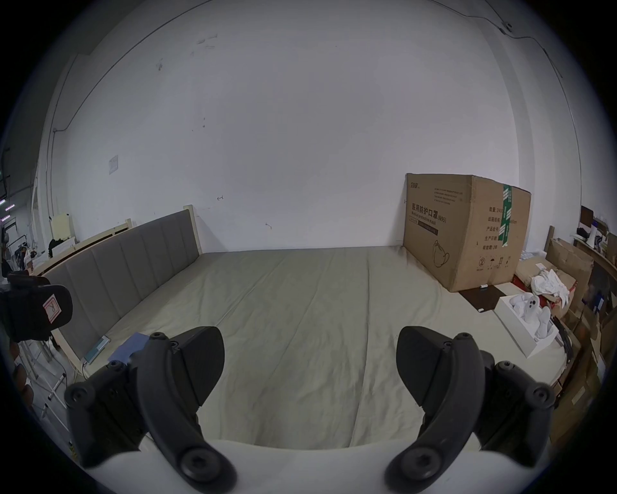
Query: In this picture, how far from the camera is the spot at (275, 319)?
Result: 23.1 in.
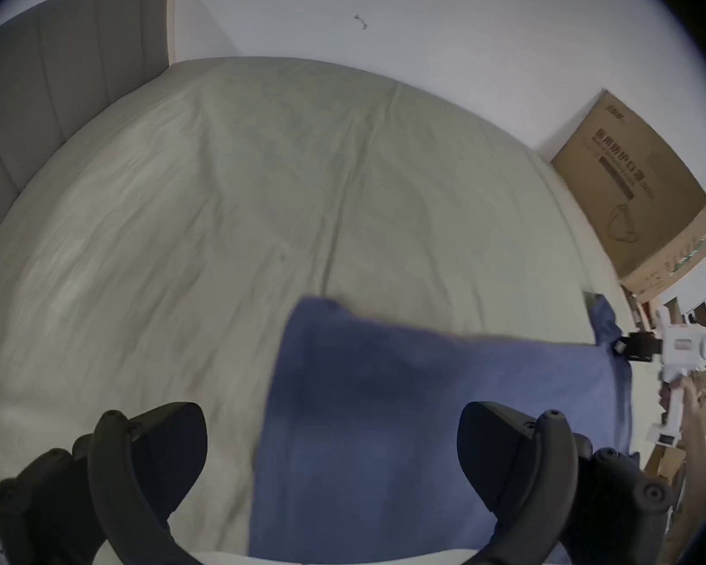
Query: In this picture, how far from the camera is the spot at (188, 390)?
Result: 4.7 in.
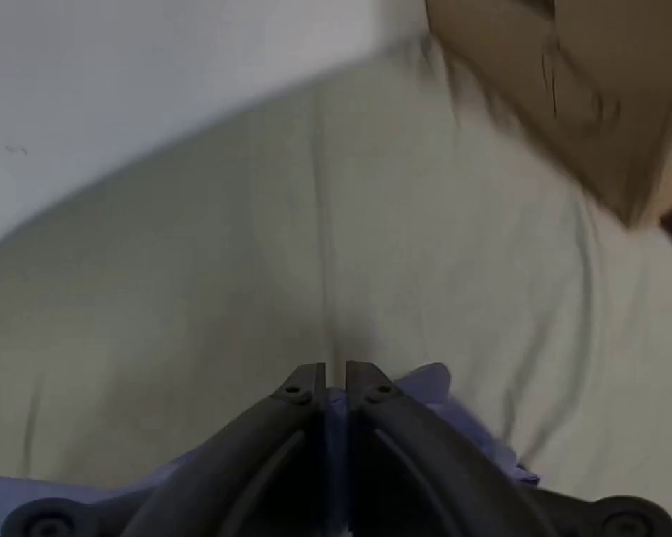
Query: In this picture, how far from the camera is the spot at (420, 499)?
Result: 2.6 in.
